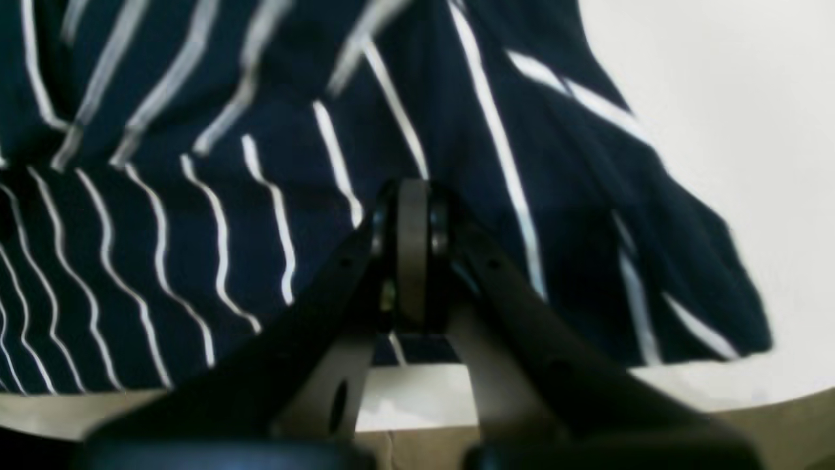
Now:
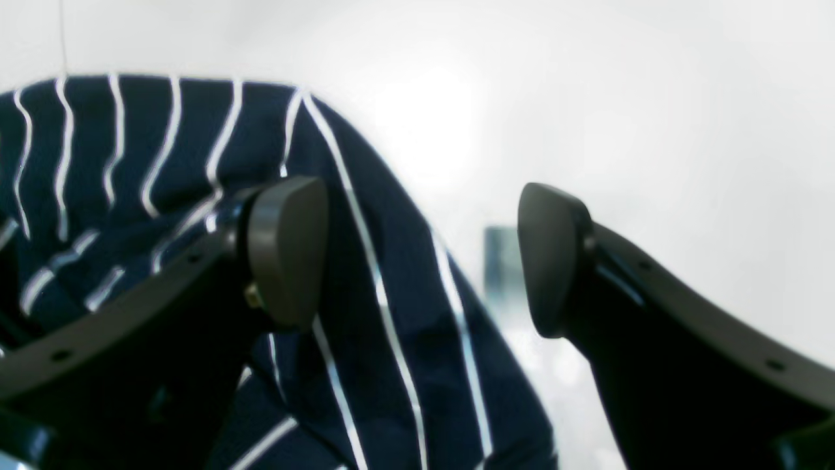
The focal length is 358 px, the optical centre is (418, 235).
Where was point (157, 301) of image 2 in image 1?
on the gripper
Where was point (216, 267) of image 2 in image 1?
on the gripper
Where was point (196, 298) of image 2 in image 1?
on the gripper
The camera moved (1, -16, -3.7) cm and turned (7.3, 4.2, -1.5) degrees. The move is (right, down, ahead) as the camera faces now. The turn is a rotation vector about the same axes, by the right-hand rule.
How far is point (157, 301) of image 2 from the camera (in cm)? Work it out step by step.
In image 1: it moves with the camera, so can't triangulate
Depth by eye ≈ 6.0 cm
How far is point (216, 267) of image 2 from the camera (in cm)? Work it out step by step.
In image 1: it moves with the camera, so can't triangulate
Depth by eye ≈ 7.0 cm
